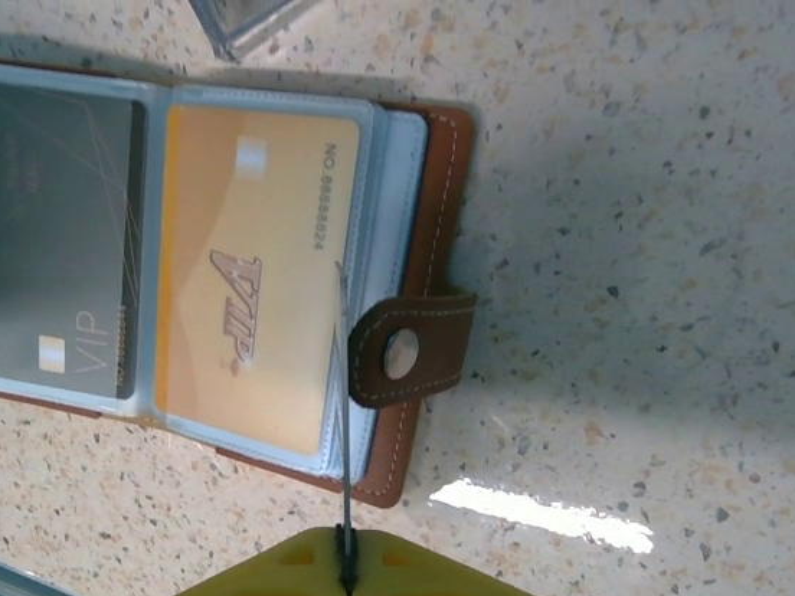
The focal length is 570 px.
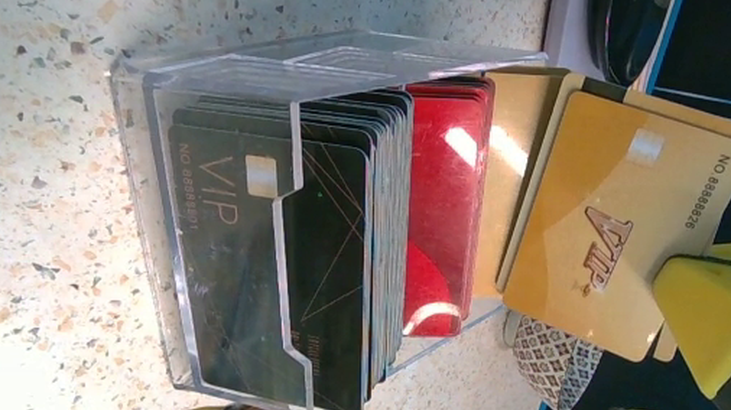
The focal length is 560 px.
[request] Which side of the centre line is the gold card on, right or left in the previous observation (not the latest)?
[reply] Left.
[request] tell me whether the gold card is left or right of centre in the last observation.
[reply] Right.
